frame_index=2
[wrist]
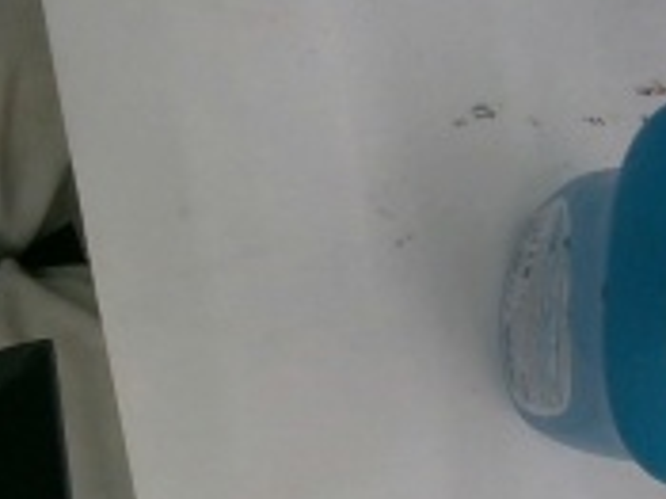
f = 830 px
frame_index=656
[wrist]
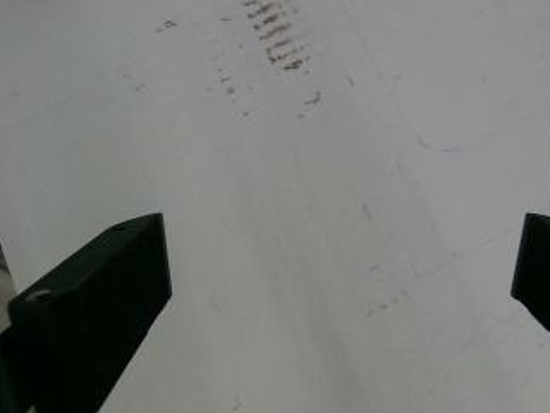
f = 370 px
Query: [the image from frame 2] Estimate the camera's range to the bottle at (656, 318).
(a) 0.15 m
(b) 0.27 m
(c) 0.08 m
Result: (a)
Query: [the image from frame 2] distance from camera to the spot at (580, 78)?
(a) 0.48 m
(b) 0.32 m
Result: (b)
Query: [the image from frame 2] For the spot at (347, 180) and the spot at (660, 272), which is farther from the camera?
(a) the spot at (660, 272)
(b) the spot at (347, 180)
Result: (b)
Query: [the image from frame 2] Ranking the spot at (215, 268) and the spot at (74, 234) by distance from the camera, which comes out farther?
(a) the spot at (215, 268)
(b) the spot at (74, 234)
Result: (b)
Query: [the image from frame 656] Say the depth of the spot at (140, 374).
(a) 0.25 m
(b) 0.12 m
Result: (a)
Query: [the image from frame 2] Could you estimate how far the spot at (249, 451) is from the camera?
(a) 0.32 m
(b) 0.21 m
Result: (a)
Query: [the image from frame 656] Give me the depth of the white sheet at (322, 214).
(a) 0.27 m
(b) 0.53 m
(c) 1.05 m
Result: (a)
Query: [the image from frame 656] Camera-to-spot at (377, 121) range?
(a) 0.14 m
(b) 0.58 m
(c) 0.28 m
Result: (c)
